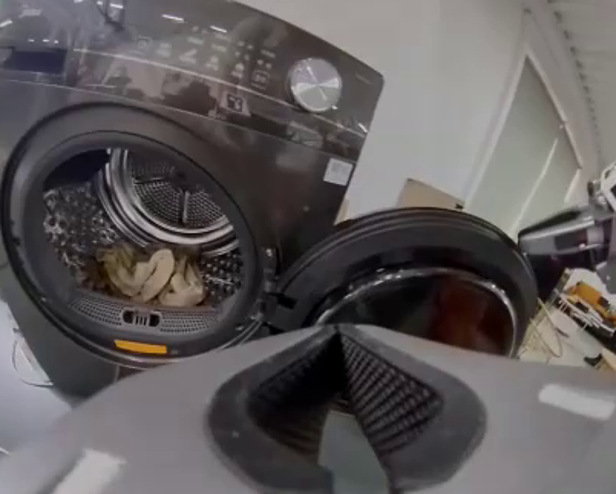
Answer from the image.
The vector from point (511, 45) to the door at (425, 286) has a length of 207.6 centimetres.
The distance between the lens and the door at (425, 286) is 26.3 centimetres.
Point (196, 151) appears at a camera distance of 24.0 centimetres.
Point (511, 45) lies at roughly 90.7 centimetres from the camera.
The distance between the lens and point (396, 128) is 103.4 centimetres.
